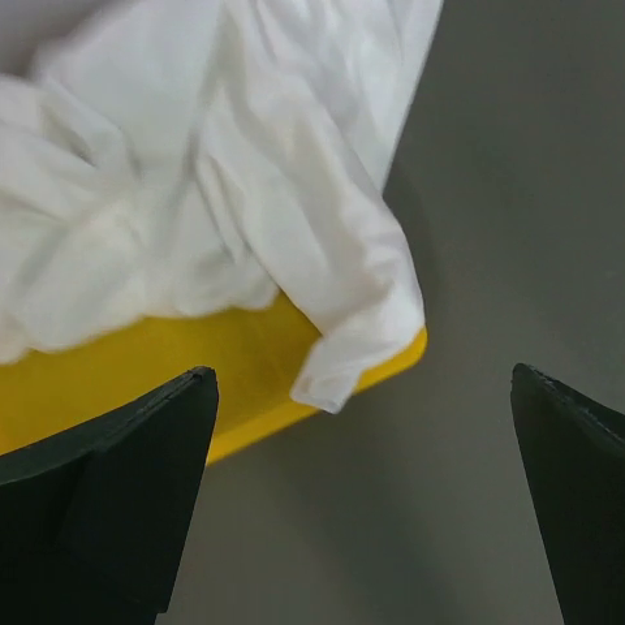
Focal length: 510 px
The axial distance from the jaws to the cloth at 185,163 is 211 millimeters.
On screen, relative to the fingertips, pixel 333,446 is lower.
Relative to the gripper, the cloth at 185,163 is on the left.
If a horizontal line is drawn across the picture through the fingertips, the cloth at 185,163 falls above it.
